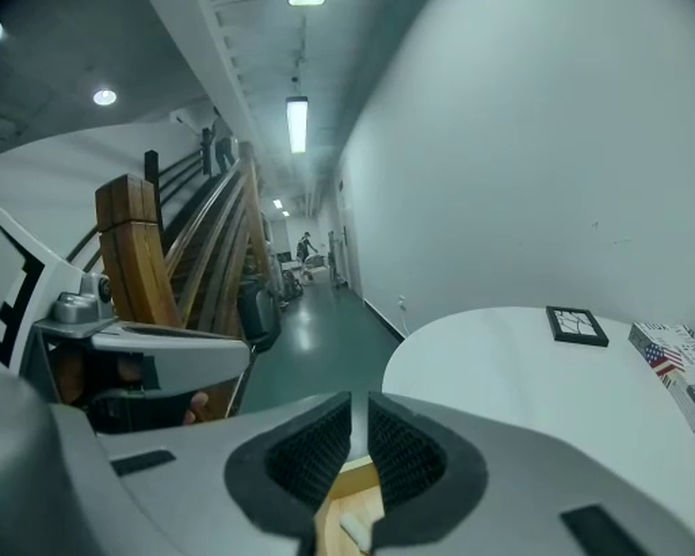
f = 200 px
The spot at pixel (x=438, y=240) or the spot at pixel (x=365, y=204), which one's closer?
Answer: the spot at pixel (x=438, y=240)
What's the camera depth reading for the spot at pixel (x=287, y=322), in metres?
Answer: 2.49 m
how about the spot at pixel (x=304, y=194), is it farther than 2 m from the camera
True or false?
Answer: true
